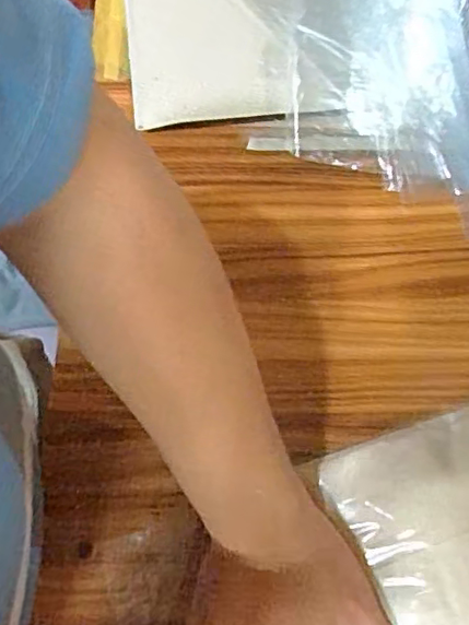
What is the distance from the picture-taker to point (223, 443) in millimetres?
344

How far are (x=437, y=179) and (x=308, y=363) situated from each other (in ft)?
0.595

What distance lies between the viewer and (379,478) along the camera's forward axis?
422mm

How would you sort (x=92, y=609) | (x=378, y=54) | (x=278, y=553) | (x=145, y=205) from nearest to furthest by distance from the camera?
(x=145, y=205)
(x=278, y=553)
(x=92, y=609)
(x=378, y=54)

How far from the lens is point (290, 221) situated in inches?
19.97

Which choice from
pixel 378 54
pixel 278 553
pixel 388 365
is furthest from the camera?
pixel 378 54

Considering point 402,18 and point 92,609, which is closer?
point 92,609

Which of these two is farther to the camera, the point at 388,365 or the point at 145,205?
the point at 388,365

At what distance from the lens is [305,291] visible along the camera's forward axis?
48.9cm

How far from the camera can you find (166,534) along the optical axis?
433 mm

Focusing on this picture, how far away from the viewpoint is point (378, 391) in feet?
1.528

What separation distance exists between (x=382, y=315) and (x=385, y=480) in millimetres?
121

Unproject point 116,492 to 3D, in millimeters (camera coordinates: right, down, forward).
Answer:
(-78, 118, 446)

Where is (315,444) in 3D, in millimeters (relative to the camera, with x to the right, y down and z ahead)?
(56, 90, 455)

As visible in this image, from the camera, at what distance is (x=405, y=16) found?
53.0cm

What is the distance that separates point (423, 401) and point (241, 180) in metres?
0.221

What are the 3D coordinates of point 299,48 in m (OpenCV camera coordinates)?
(0.055, -0.225, 0.535)

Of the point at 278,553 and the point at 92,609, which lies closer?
the point at 278,553

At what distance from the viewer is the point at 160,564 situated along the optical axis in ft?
1.409

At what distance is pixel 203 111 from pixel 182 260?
0.277 meters

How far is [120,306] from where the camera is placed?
288 millimetres

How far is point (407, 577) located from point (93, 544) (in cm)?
19.9

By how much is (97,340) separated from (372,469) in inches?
8.32
